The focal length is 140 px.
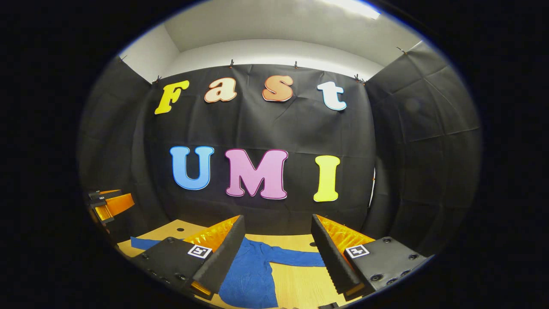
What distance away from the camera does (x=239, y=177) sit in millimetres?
800

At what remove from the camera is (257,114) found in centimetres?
82.0

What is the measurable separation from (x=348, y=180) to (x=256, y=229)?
0.703 metres

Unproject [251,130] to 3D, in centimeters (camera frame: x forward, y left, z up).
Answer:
(81.6, 14.9, 18.9)

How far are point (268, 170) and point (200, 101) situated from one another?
75.2 centimetres

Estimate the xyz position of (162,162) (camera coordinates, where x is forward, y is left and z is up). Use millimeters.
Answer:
(780, 859, -39)

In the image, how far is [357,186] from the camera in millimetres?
781

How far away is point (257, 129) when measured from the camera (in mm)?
814

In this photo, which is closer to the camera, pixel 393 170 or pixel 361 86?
pixel 393 170

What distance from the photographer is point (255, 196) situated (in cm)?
79.1

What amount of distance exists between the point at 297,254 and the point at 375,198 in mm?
665

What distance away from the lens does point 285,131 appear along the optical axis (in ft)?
2.671

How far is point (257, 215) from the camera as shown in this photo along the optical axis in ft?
2.597

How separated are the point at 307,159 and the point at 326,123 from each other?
0.952ft

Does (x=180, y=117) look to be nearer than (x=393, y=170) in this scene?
No

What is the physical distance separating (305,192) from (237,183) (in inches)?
16.27

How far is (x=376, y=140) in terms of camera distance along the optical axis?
2.649 ft

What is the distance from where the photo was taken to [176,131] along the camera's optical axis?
79.0cm

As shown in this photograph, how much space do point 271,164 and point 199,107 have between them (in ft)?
2.257

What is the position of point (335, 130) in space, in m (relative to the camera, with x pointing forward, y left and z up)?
(0.808, -0.382, 0.201)

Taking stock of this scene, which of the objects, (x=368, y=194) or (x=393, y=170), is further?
(x=368, y=194)
